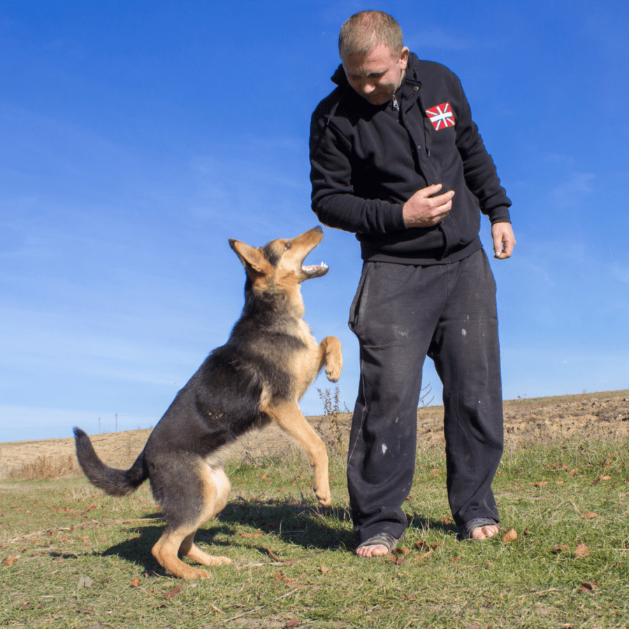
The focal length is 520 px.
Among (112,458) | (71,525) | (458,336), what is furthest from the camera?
(112,458)

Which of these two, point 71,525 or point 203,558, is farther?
point 71,525

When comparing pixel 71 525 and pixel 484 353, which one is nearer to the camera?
pixel 484 353

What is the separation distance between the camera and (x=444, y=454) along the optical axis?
7.11m

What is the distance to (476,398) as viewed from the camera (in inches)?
139

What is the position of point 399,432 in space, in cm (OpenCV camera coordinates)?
(55, 76, 338)

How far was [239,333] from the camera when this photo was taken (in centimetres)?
427

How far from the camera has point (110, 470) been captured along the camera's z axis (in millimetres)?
3924

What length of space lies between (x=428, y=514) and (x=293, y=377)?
156 centimetres

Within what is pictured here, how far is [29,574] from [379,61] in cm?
418

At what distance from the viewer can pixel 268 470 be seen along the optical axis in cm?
785

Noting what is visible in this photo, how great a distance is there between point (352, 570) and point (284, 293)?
2.29 metres

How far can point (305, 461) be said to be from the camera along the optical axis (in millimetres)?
8039

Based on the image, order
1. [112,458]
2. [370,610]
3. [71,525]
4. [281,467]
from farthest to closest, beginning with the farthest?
[112,458] > [281,467] > [71,525] > [370,610]

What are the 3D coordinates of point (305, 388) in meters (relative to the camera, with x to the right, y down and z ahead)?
(-0.07, 0.59, 4.16)

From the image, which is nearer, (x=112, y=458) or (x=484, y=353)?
(x=484, y=353)

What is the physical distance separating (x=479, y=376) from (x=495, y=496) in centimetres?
172

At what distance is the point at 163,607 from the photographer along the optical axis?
293 centimetres

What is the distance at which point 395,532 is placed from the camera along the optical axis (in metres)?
3.38

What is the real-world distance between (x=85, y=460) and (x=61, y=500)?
5224 millimetres

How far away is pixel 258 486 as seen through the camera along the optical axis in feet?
23.4

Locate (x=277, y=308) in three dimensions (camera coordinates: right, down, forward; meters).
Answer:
(-0.32, -0.05, 4.42)

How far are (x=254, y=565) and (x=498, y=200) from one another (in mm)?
3037
